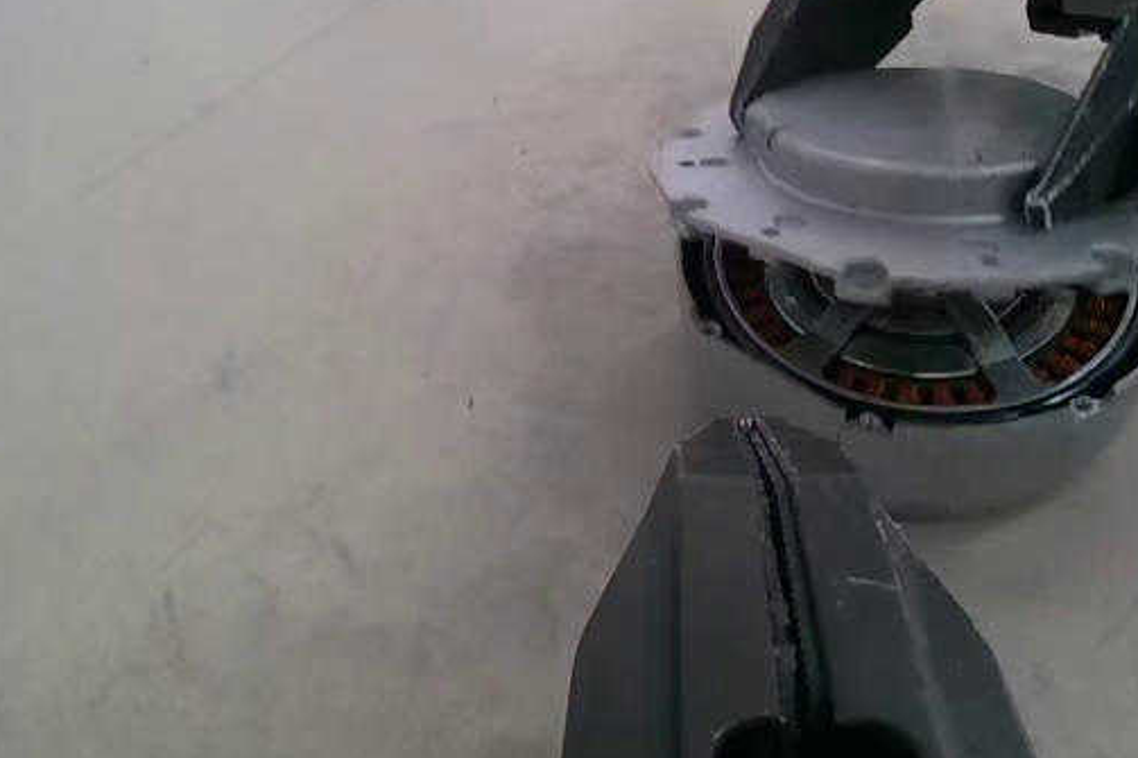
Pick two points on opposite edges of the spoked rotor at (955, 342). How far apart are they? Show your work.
Actual size ≈ 5.8 cm
Endpoints: (724, 319), (1113, 359)
Size in pixels = √((1113 − 724)² + (359 − 319)²) = 391 px
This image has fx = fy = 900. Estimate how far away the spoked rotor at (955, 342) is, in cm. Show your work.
Distance from the camera = focal length × actual size / size in pixels = 900 × 5.8 / 391 = 13.4 cm
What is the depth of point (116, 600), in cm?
13.4
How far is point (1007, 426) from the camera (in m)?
0.126
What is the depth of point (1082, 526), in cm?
13.9
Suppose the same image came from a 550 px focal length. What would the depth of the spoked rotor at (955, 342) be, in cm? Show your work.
Distance from the camera = focal length × actual size / size in pixels = 550 × 5.8 / 391 = 8.2 cm
